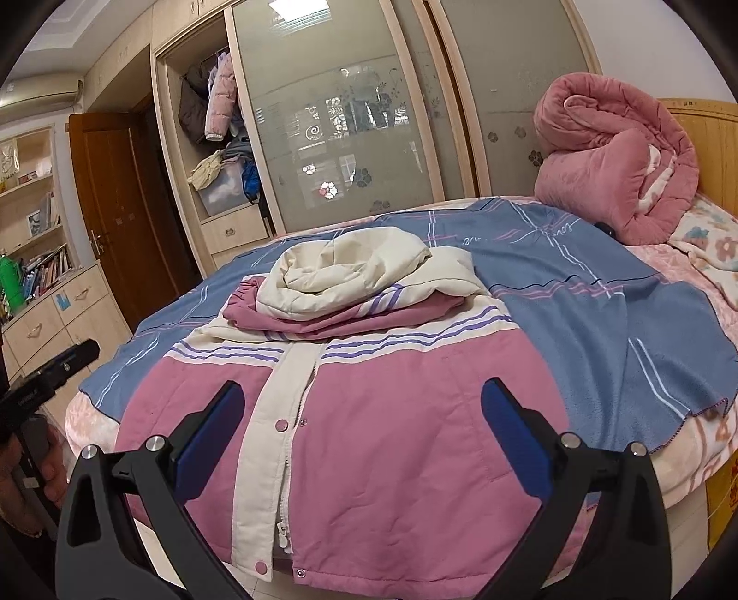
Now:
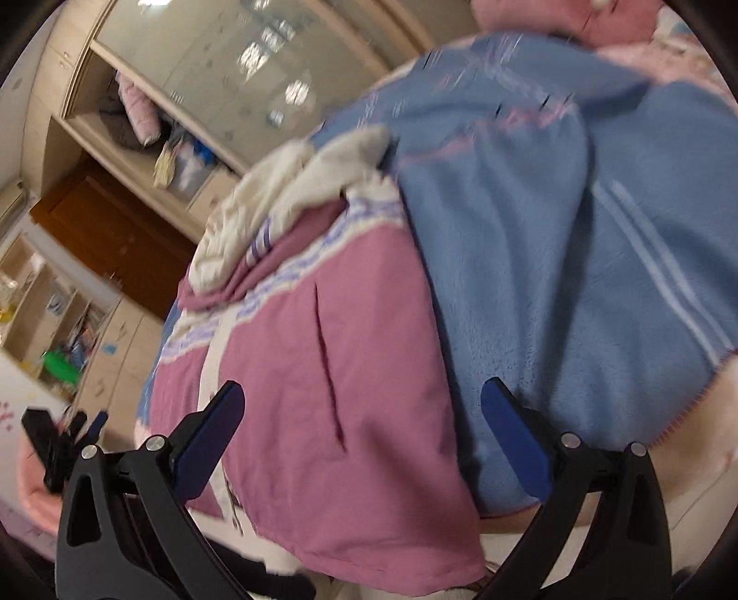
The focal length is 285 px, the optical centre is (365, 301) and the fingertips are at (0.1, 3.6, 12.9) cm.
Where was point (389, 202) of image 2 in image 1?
[511, 316]
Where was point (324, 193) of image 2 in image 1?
[463, 288]
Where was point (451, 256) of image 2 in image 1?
[559, 365]
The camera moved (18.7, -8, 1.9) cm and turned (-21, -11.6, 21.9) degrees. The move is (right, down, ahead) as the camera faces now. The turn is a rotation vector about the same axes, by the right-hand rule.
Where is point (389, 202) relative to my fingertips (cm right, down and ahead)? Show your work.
Same point in image 1: (511, 316)
Lens distortion: too large to triangulate
Depth ≈ 22.8 cm
Right of the camera ≈ 2.0 cm
Down from the camera ≈ -8.3 cm
From the fingertips = (right, down, depth) − fingertips = (2.0, -8.3, 22.8) − (0.1, 3.6, 12.9) = (1.9, -11.9, 9.9) cm
Would closing now pinch that exact spot? no
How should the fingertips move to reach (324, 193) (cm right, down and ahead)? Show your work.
Same point in image 1: (463, 288)
Lens distortion: small
With the camera's turn undone = (463, 288) rotated by (21, 11.6, -21.9) degrees = (512, 113)
Shift in x = 512 − 324 = 188 px
Pixels from centre = 512 − 365 = 147 px
Depth = (focal length × move right − pixels from centre × move ahead) ÷ shift = (285 × 18.7 − 147 × 1.9) ÷ 188 = (5329.5 − 279.3) ÷ 188 = 5050.2 ÷ 188 = 26.9 cm
Right of the camera ≈ -4.1 cm
Down from the camera ≈ -10.9 cm
From the fingertips = (right, down, depth) − fingertips = (-4.1, -10.9, 26.9) − (0.1, 3.6, 12.9) = (-4.2, -14.5, 14.0) cm
Would closing now pinch that exact spot? no
